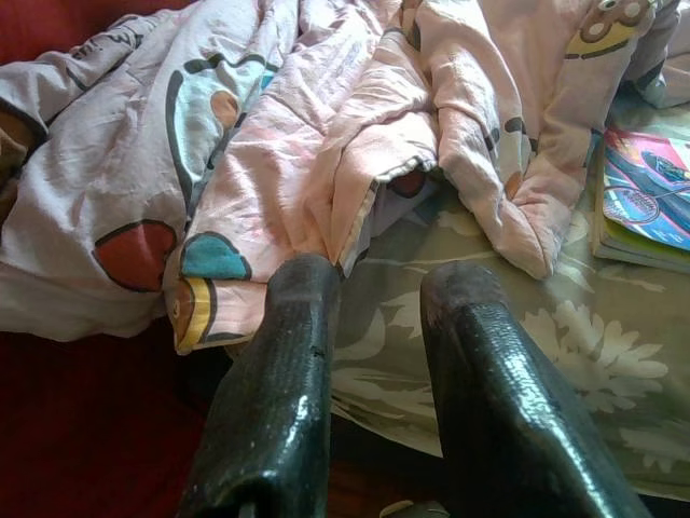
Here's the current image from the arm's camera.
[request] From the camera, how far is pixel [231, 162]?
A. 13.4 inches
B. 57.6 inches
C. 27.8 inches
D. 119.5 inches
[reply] A
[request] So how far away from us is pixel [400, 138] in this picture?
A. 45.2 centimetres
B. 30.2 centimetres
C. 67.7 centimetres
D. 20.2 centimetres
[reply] B
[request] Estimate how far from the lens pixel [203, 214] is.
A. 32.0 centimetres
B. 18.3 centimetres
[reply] A
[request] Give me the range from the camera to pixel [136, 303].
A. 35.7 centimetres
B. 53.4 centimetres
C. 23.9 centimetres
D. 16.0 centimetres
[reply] A
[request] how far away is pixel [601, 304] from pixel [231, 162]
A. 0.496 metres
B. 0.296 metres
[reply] B
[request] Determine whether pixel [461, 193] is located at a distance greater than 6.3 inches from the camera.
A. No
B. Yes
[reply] B
